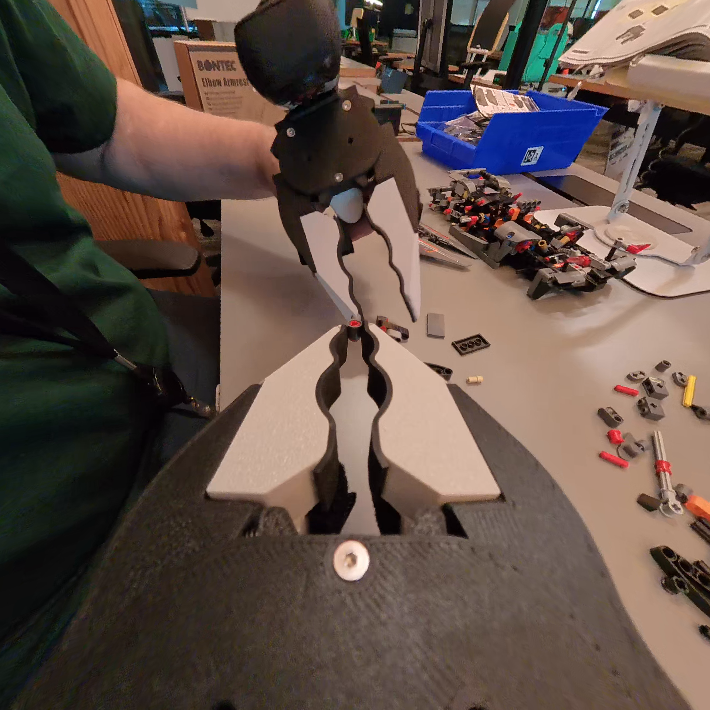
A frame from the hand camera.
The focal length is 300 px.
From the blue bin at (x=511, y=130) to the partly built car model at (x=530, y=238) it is 35 cm.
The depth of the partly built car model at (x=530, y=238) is 32 cm.
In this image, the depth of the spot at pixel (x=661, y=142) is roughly 137 cm.
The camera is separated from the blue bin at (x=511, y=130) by 52 cm.
